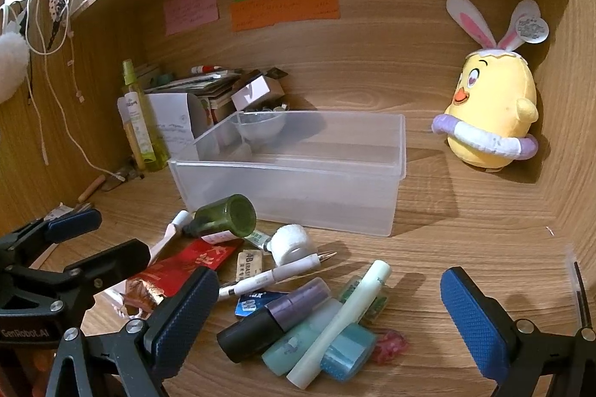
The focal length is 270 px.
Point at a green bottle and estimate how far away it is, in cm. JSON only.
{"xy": [227, 219], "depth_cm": 22.3}
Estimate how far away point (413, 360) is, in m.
0.153
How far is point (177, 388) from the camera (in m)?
0.134
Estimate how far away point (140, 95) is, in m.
0.349
